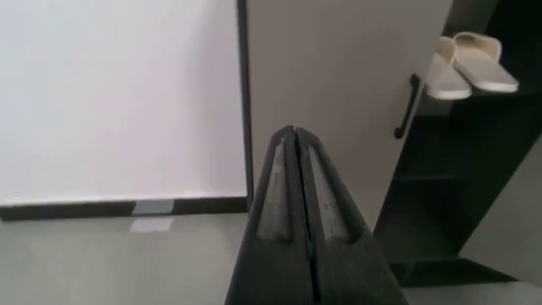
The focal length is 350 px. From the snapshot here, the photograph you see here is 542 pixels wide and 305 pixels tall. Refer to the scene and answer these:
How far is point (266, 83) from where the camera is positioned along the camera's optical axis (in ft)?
1.171

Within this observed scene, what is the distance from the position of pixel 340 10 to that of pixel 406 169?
34.6cm

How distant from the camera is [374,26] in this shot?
1.077ft

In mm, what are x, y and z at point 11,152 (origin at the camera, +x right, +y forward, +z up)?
(-506, 669, 0)

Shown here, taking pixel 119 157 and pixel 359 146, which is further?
pixel 119 157

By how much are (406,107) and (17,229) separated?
0.845m

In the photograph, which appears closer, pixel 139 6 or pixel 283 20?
pixel 283 20

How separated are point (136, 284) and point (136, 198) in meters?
0.185

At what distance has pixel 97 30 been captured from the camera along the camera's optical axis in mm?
527

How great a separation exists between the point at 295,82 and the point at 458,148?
40.4 cm

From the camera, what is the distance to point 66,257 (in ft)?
2.374

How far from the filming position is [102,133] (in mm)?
651

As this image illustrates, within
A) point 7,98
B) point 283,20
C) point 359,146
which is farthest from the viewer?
point 7,98

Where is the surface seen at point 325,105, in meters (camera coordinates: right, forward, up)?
(0.060, 0.384, 0.051)

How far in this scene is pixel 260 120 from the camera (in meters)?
0.388

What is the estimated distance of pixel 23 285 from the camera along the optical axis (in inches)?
26.74

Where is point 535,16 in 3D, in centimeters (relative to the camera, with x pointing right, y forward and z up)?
(34.9, 46.2, 18.0)

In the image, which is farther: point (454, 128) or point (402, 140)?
point (454, 128)

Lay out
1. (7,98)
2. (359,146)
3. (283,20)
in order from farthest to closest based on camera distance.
(7,98)
(359,146)
(283,20)

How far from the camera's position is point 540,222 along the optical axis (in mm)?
526

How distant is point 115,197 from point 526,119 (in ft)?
2.505

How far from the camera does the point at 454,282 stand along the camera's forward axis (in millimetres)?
722

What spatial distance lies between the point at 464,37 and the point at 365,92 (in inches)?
8.56
